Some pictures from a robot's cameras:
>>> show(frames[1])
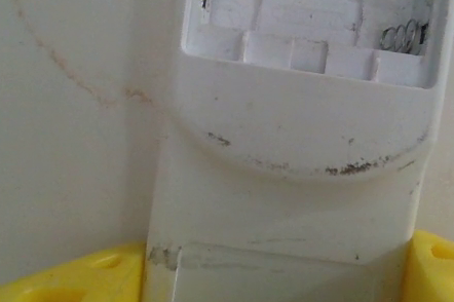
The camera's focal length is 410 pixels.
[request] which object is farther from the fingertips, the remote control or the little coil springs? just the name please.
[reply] the little coil springs
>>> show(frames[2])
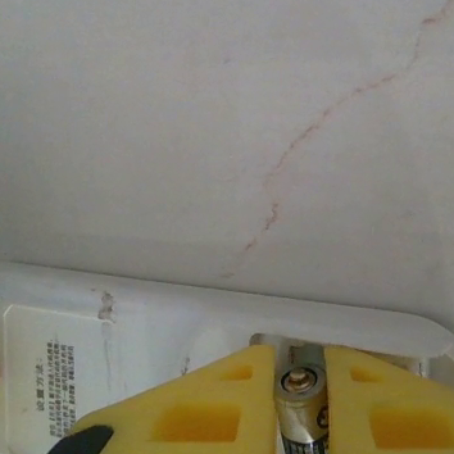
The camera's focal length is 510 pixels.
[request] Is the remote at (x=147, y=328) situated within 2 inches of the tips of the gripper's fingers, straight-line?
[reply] yes
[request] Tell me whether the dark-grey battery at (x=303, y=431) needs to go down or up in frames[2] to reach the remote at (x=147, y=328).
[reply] up
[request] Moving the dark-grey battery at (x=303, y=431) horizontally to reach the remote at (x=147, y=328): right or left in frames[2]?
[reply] left
